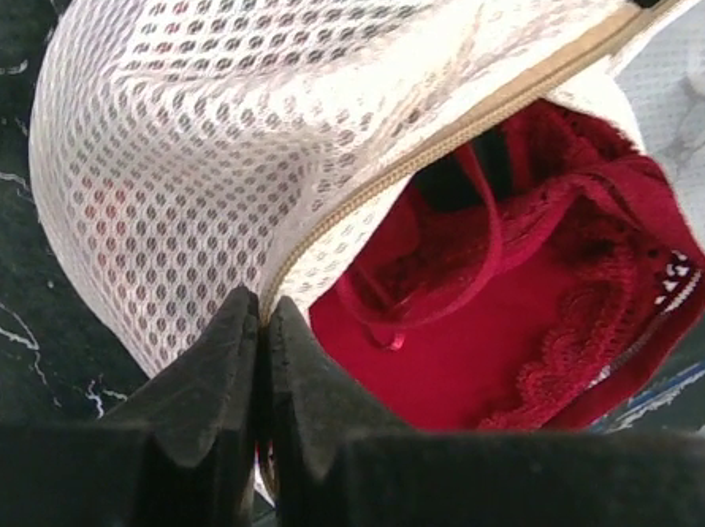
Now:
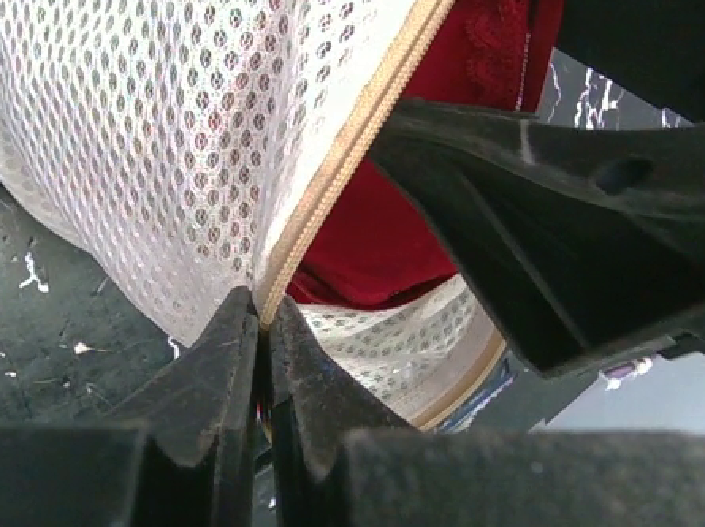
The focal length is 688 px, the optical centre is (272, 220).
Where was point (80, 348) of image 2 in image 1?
hidden
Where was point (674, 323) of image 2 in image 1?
moved
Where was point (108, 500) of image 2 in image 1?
on the gripper
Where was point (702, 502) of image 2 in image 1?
on the gripper
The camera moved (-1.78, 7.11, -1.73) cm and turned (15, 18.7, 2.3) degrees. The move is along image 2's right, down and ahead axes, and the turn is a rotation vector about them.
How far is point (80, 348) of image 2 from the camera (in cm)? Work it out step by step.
In image 1: hidden, so can't triangulate
Depth ≈ 24.9 cm
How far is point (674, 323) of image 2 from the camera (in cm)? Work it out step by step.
In image 1: it moved, so can't triangulate
Depth ≈ 11.6 cm
